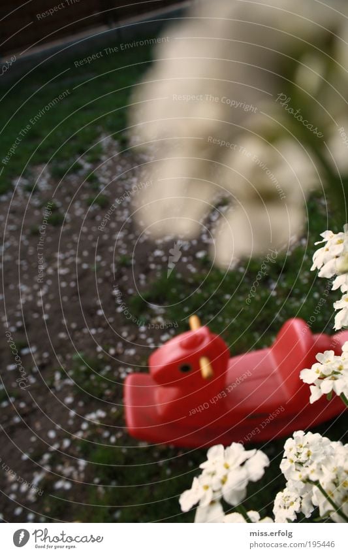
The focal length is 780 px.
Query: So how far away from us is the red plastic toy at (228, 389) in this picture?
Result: 245 centimeters
